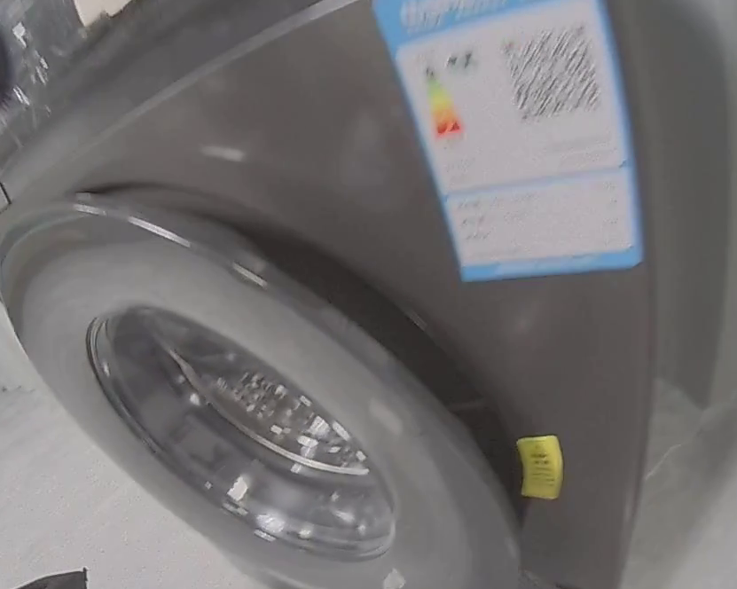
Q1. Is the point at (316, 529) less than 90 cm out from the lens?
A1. Yes.

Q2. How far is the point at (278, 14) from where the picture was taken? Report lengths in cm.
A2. About 14.7 cm from the camera.

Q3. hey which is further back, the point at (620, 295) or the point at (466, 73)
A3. The point at (620, 295), I'd say.

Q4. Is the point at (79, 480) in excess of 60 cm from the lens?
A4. Yes.

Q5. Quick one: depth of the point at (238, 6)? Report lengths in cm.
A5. 14.9 cm.

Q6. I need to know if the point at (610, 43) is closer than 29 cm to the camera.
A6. Yes.

